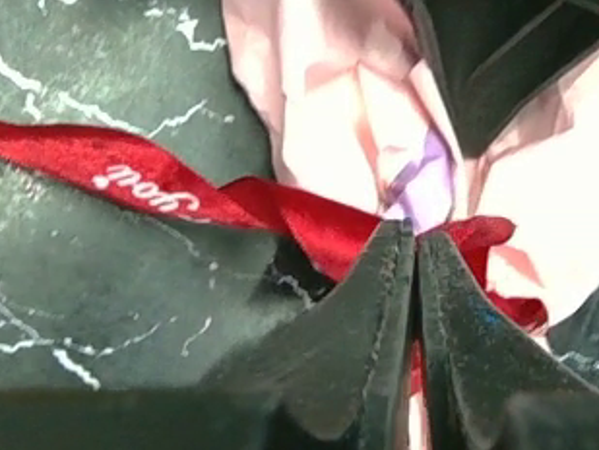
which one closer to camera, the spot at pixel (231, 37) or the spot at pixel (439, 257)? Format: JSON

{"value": "spot at pixel (439, 257)"}

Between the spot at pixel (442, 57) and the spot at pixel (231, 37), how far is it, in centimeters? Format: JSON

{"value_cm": 6.9}

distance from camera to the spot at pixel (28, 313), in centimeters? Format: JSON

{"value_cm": 26.4}

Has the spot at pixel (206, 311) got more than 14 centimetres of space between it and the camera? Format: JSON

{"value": true}

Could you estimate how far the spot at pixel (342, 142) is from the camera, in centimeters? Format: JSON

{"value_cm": 25.3}

